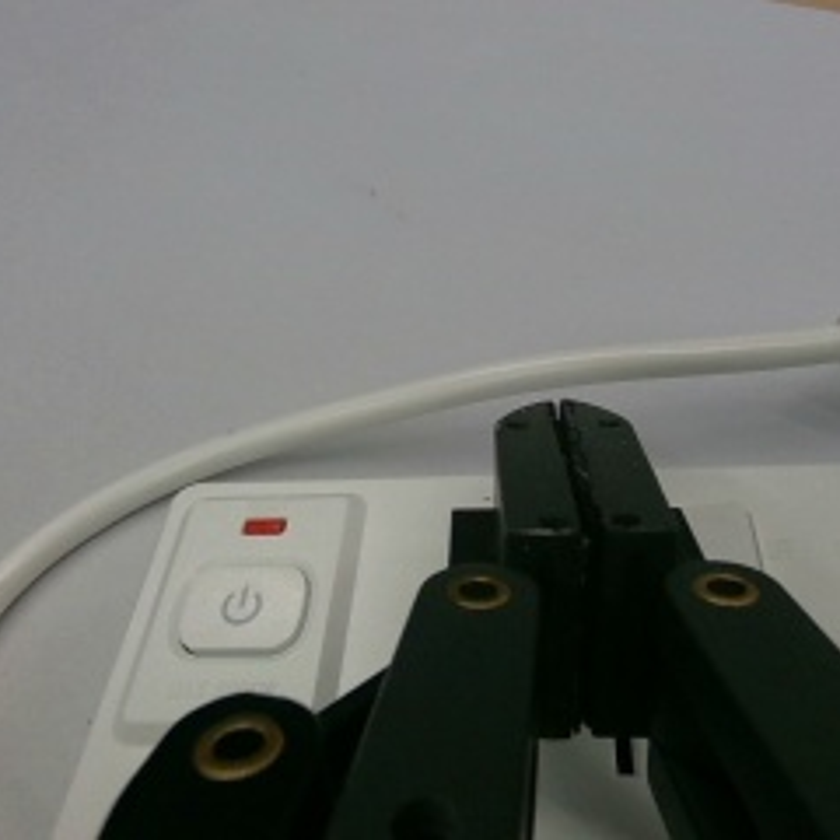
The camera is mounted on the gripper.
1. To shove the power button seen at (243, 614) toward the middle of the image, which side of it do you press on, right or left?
Left.
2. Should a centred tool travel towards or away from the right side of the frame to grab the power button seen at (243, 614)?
Away from.
